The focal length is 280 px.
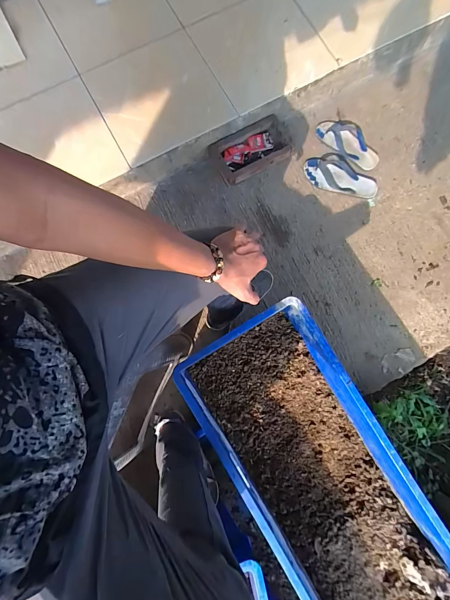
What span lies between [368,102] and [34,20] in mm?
1241

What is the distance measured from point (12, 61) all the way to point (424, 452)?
1.886 m

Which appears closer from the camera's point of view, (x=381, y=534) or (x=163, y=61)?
(x=381, y=534)

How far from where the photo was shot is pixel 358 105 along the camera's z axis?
1.125 m

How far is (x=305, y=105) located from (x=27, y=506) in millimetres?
1345

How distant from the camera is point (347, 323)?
97.6 centimetres

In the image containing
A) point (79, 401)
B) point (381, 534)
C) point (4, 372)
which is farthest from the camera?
point (381, 534)

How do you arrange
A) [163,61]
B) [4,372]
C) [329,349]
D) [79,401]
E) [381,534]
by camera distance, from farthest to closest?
[163,61] → [381,534] → [329,349] → [79,401] → [4,372]

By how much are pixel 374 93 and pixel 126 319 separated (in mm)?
1338

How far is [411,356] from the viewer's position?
0.952 m

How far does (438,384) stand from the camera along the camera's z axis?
0.958 m

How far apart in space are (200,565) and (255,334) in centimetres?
46.6

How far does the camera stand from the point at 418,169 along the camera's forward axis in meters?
1.091

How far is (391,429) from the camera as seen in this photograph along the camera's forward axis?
896 mm

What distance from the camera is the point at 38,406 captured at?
13.07 inches

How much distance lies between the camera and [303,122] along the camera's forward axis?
1.099 m

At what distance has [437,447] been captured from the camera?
910 millimetres

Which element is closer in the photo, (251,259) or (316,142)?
(251,259)

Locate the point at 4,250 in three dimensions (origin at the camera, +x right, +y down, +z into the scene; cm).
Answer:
(-75.1, -16.7, 96.6)

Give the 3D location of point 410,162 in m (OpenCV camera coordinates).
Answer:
(0.710, -0.527, 1.096)

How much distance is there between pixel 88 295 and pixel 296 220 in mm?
828

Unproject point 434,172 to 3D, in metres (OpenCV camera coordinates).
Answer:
(0.796, -0.486, 1.088)

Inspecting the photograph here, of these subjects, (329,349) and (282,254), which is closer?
(329,349)
